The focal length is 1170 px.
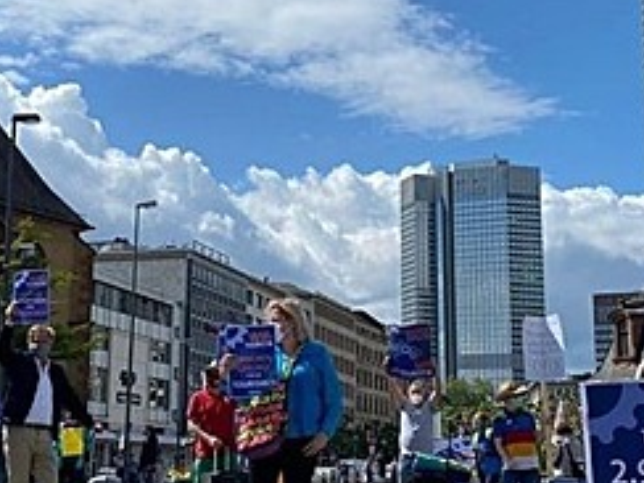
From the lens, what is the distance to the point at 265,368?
1709 centimetres

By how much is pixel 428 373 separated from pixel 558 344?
208 centimetres

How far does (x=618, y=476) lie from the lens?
8.62 metres

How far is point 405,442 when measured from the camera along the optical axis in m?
13.9

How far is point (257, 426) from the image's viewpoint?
8.35 meters

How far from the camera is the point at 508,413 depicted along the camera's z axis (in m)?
14.7

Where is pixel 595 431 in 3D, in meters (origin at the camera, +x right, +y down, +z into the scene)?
(2.04, 1.42, 8.66)

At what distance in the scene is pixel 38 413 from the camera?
10826 mm

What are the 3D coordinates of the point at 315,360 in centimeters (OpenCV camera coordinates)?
(-5, 87, 852)

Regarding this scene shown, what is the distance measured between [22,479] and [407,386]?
6.21m

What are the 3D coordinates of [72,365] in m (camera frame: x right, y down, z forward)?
(-10.39, 5.19, 48.65)

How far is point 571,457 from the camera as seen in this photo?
16035 millimetres

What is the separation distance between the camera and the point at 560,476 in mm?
15038

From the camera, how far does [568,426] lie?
16.3 meters

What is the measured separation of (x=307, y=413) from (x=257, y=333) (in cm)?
1002
